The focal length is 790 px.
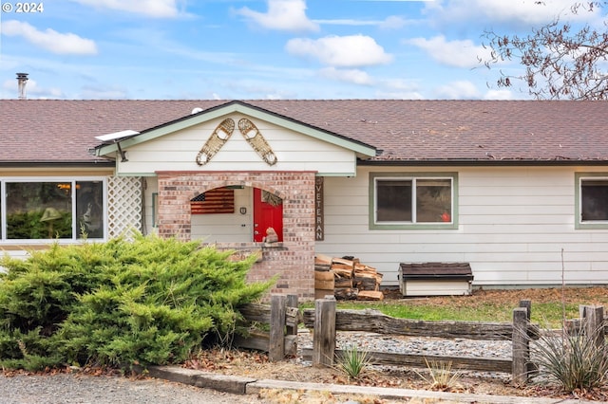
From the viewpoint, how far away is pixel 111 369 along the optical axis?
8523mm

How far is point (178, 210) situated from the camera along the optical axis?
14281 mm

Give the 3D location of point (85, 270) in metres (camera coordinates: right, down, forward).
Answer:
(-2.49, 0.78, 9.00)

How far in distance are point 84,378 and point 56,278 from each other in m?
1.22

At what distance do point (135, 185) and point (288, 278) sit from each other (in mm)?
3867

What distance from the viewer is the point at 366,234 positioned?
53.6 ft

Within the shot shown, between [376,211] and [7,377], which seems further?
[376,211]

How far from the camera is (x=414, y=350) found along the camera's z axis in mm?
9594

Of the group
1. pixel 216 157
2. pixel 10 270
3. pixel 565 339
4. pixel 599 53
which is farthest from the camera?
pixel 599 53

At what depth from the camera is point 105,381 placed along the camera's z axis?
8.16 metres

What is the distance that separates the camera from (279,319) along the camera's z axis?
8.68 metres

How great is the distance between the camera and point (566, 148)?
16.9m

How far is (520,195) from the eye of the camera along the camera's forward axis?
16594mm

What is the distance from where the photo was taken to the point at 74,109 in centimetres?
1981

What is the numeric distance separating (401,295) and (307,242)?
2617 mm

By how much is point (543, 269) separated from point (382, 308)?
4640 mm

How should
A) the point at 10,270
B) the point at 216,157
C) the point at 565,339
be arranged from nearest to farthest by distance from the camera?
1. the point at 565,339
2. the point at 10,270
3. the point at 216,157

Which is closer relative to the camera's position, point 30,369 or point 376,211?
point 30,369

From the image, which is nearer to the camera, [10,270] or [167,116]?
[10,270]

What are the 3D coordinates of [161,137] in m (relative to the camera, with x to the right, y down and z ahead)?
(-2.54, -1.16, 14.13)

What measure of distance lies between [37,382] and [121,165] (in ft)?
21.0

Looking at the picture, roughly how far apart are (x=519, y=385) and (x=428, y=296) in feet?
26.1

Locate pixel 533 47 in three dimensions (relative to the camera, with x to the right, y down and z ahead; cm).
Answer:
(562, -378, 1936)
